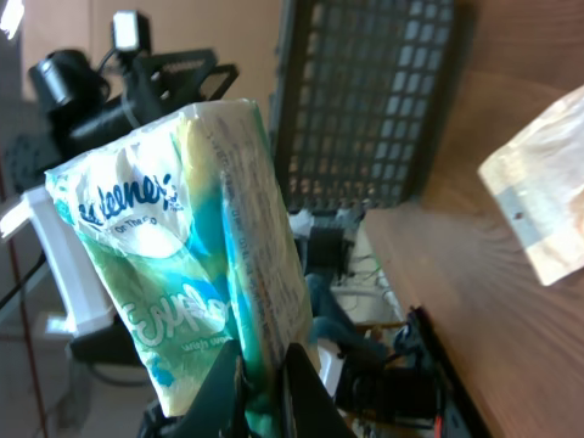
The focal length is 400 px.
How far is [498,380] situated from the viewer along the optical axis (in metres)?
0.450

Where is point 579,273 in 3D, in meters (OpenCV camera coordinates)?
(0.257, 0.048, 0.362)

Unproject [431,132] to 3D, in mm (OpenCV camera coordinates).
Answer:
(226, -142, 651)

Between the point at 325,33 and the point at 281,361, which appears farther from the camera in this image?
the point at 325,33

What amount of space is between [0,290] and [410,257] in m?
4.218

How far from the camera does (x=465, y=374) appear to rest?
0.512 m

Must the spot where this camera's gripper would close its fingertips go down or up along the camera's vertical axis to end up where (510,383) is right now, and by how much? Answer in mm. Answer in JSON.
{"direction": "down", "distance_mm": 142}

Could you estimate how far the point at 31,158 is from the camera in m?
0.428

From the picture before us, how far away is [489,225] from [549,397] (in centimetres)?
20.0

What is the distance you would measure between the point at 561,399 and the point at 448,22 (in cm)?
49.0

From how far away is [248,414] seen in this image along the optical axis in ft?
0.275

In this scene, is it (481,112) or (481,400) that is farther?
(481,112)

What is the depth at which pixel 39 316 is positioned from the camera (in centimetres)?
398.7

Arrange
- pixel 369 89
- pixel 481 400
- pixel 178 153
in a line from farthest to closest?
pixel 369 89
pixel 481 400
pixel 178 153

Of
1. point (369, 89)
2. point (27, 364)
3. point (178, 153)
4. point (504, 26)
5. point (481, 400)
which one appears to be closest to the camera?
point (178, 153)

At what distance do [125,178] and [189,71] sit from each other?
357 millimetres

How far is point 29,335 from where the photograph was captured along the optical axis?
3.918m

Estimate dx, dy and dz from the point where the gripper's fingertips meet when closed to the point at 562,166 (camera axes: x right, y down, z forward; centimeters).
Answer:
(24.4, -8.1, 26.3)

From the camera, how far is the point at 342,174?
65.7cm

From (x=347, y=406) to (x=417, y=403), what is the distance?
3.65 inches

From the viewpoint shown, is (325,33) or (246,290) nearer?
(246,290)

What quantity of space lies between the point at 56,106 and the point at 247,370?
46.5cm

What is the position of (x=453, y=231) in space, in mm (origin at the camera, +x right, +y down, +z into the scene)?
(234, 19, 584)

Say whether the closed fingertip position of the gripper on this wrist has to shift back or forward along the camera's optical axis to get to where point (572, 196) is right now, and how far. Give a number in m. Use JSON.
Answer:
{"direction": "forward", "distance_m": 0.244}

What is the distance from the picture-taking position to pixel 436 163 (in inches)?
26.04

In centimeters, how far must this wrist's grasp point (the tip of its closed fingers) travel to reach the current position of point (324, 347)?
43.1

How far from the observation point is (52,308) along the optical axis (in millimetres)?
4131
